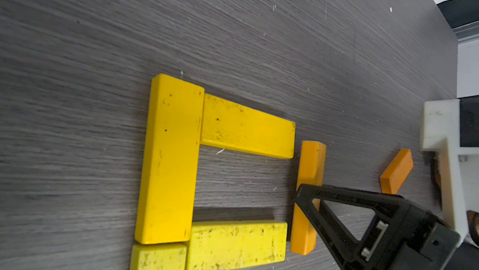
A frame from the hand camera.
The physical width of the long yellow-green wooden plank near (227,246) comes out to 3.1 centimeters.
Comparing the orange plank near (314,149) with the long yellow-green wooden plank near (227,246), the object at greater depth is the orange plank.
